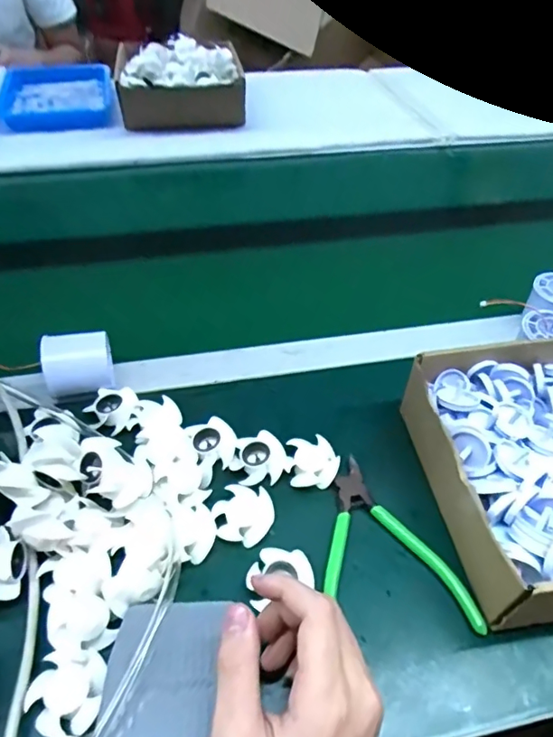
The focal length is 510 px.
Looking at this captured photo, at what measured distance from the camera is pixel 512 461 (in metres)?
0.37

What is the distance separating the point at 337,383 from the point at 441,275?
252 mm

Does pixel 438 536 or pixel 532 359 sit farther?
pixel 532 359

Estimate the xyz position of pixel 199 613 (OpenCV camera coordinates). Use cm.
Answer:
(-4.8, 15.2, 31.8)

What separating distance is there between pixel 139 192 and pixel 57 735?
70.6cm

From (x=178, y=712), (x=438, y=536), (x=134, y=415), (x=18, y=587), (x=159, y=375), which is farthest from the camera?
(x=159, y=375)

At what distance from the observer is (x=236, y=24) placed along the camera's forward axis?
55.57 inches

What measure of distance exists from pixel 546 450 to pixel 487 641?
0.15 meters

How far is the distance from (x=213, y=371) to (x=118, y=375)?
0.09 meters

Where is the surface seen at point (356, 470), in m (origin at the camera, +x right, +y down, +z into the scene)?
(0.065, 0.082, 0.415)

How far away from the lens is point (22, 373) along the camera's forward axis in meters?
0.44

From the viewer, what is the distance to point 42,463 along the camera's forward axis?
1.186ft

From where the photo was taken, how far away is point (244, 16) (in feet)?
4.61

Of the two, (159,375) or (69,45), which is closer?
(159,375)

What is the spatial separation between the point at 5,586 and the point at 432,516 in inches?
11.87

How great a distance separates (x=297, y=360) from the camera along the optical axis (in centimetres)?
50.2

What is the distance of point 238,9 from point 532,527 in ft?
5.00

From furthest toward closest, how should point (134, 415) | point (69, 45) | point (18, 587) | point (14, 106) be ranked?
point (69, 45), point (14, 106), point (134, 415), point (18, 587)

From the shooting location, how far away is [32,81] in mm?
882

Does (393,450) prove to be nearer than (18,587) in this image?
No

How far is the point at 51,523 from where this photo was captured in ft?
1.13

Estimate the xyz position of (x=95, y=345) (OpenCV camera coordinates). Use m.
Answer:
(-0.155, -0.020, 0.442)

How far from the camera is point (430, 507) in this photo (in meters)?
0.40
